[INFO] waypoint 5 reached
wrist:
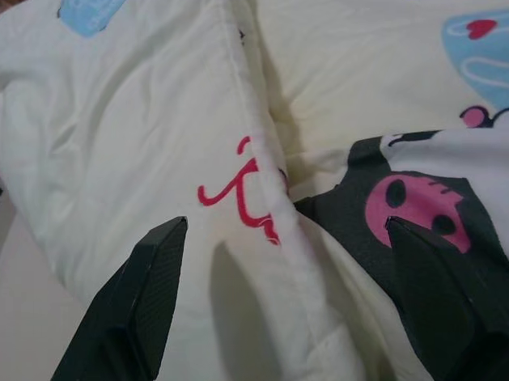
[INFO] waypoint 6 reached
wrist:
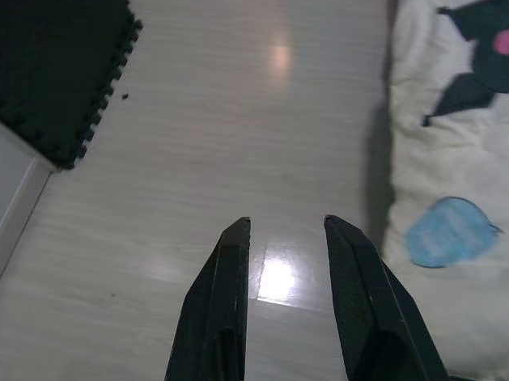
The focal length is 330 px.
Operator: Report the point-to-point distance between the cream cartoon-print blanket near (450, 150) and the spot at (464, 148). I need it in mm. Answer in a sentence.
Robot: The cream cartoon-print blanket near (450, 150) and the spot at (464, 148) sit about 14mm from each other.
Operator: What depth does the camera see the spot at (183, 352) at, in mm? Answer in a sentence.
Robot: Seen from the camera, the spot at (183, 352) lies at a depth of 65mm.
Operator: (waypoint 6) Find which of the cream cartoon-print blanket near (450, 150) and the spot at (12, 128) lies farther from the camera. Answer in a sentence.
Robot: Between the cream cartoon-print blanket near (450, 150) and the spot at (12, 128), the one lying at greater depth is the spot at (12, 128).
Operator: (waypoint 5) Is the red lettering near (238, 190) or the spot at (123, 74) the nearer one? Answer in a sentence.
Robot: For the red lettering near (238, 190) versus the spot at (123, 74), closer to the camera is the red lettering near (238, 190).
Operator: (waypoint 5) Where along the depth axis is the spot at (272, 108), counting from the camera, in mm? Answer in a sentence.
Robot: The distance between the camera and the spot at (272, 108) comes out to 186mm.
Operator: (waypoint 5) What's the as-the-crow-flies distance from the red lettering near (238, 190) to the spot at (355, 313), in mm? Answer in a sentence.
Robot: The direct distance between the red lettering near (238, 190) and the spot at (355, 313) works out to 62mm.
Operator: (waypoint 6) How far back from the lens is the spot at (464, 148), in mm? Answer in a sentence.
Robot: The spot at (464, 148) is at a depth of 386mm.
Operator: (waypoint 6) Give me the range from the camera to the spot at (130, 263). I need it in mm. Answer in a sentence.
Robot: The distance from the camera to the spot at (130, 263) is 810mm.
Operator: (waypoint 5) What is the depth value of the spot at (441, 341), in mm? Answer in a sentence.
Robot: Seen from the camera, the spot at (441, 341) lies at a depth of 77mm.
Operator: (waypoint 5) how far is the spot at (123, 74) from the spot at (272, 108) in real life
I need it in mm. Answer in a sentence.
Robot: The spot at (272, 108) and the spot at (123, 74) are 95mm apart.
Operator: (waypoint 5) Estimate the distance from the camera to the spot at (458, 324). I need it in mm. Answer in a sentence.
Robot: The camera is separated from the spot at (458, 324) by 72mm.
